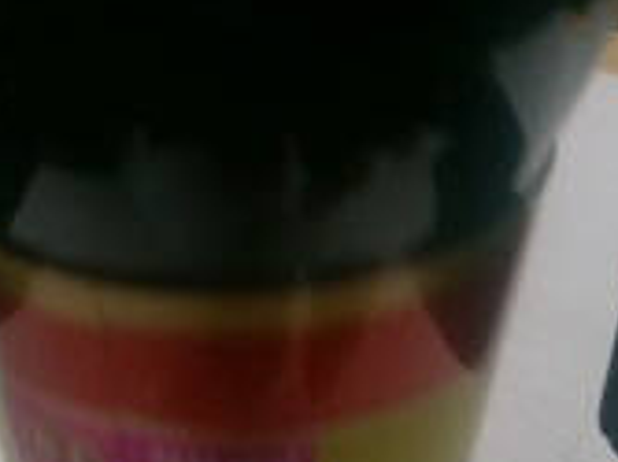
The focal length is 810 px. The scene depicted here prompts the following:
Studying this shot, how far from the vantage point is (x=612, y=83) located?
0.385 m

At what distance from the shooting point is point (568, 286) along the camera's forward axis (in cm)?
27.1

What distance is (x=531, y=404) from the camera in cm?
22.8

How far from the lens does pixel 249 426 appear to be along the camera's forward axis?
0.071m

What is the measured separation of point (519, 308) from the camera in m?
0.260

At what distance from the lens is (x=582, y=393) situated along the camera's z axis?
9.17 inches

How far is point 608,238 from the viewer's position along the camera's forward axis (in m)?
0.292
